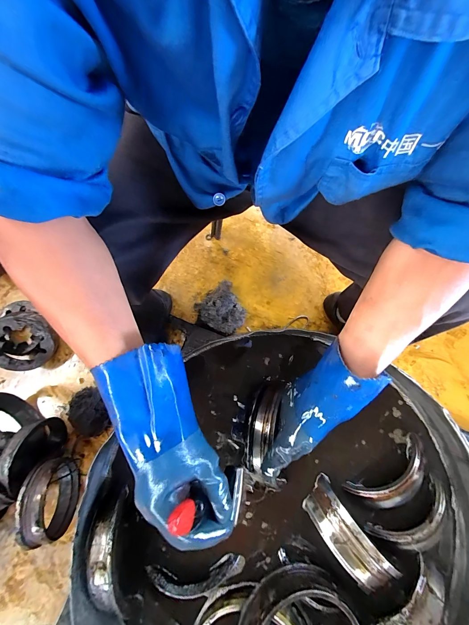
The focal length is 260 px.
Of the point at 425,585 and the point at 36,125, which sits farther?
the point at 425,585

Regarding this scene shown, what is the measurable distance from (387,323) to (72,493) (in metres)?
0.91

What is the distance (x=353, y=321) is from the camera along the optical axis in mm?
332

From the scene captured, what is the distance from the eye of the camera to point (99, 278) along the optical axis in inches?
10.58

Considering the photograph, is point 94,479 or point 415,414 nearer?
point 94,479

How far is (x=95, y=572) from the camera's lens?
34.6 cm

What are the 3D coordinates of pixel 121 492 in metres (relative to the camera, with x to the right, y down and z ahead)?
(-0.176, 0.281, 0.399)

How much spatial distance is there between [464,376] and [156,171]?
1.03 m

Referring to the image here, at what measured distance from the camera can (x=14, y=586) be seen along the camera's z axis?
2.229 ft

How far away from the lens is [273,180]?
0.28 m

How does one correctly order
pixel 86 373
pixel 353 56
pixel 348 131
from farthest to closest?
1. pixel 86 373
2. pixel 348 131
3. pixel 353 56

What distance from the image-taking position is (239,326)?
80.5cm

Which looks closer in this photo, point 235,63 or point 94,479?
point 235,63

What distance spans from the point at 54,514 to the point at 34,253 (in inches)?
32.76

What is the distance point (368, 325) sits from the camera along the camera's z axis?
313 mm

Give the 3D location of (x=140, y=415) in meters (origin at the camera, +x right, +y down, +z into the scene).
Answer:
(-0.096, 0.106, 0.262)

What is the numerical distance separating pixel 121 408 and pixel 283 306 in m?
0.65

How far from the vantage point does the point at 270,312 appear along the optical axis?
0.83m

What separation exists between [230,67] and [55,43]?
0.12 meters

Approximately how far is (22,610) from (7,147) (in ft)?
3.59

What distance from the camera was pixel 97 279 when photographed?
26.6 cm

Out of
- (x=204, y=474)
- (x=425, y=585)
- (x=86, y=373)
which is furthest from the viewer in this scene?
(x=86, y=373)

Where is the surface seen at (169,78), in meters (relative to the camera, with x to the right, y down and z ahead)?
(-0.063, -0.227, 0.249)
